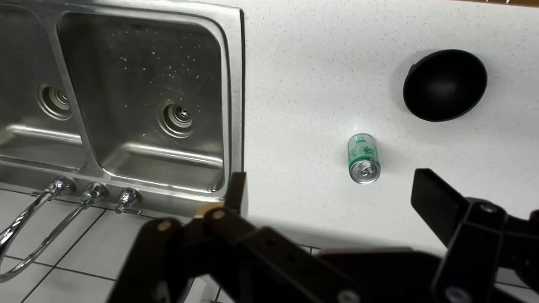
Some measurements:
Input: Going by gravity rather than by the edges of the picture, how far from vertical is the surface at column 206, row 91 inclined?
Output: ~85 degrees
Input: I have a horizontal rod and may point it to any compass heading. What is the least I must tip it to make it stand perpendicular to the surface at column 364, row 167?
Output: ~85 degrees
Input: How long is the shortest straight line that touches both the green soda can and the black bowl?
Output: ~89 millimeters
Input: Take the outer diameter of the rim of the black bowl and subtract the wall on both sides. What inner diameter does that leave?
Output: ~114 millimeters
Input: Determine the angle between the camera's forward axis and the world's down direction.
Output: ~34 degrees
